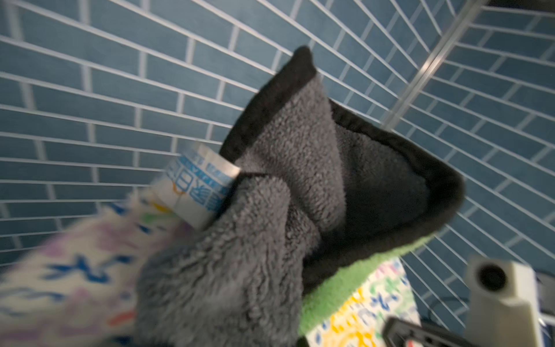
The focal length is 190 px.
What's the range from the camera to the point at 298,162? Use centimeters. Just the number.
6.9
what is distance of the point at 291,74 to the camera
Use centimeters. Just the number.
6.7
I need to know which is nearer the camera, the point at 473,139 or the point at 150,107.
point at 150,107
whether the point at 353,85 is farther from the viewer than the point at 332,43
yes
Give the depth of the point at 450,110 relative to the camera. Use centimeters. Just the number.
55.8
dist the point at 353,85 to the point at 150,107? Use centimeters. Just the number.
45.5
